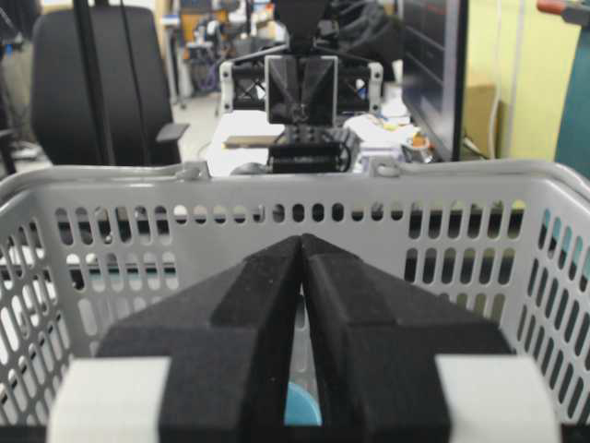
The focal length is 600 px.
In the actual world, the spot at <56, 235> is how far from the spot at <537, 169>, in mm?
371 mm

Find which of the spot at <336, 285> and the spot at <155, 117> lies farther from the camera.
the spot at <155, 117>

Straight-line distance, the spot at <336, 285> to the spot at <397, 224>, in mm?
374 mm

Checking: how far is the spot at <397, 224> from my camera right now, in mm?
473 mm

